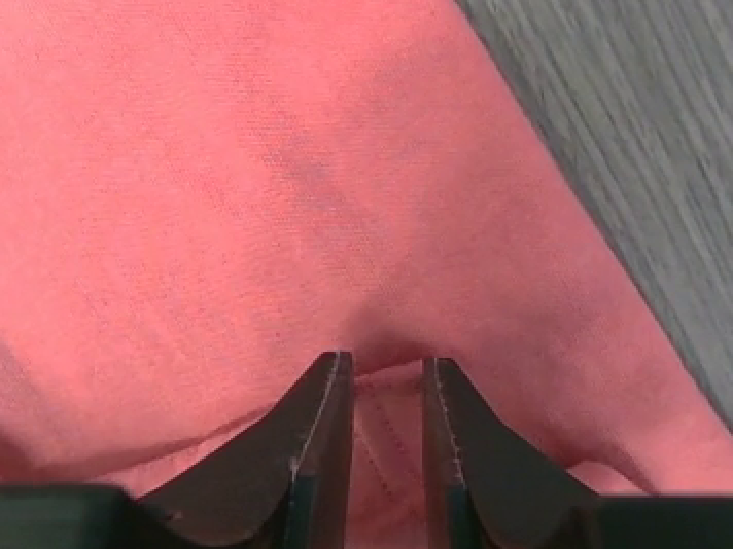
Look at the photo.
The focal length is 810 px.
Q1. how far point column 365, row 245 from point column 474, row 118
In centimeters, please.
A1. Approximately 3.1 cm

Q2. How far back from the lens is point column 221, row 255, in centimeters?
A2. Approximately 15.1 cm

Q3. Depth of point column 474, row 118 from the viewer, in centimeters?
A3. Approximately 14.3 cm

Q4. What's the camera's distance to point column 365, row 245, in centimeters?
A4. Approximately 15.0 cm

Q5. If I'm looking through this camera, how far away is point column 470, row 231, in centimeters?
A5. Approximately 15.0 cm

